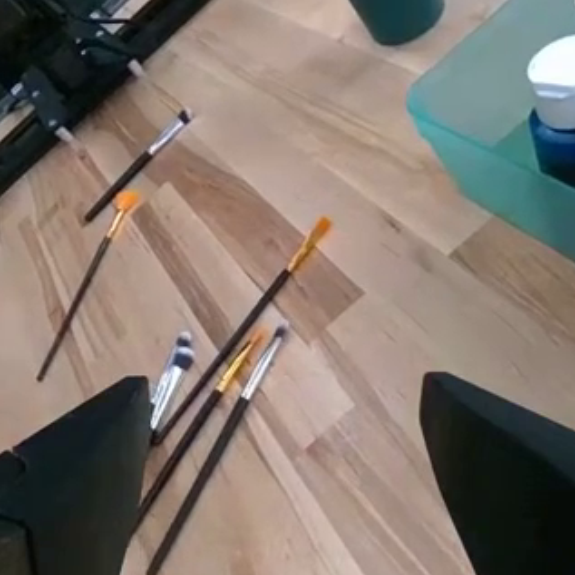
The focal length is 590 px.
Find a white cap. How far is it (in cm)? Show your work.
Location: (568, 68)
Edges: (568, 37), (574, 127)
Apparent size = sqrt((574 - 568)^2 + (127 - 37)^2) = 90 px
Real size: about 3.2 cm
Depth = focal length * real size / apparent size = 590 * 3.2 / 90 = 21.0 cm
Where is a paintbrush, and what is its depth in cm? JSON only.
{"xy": [126, 202], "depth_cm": 51.3}
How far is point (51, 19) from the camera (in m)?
0.604
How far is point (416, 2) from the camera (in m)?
0.401
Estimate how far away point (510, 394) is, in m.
0.255
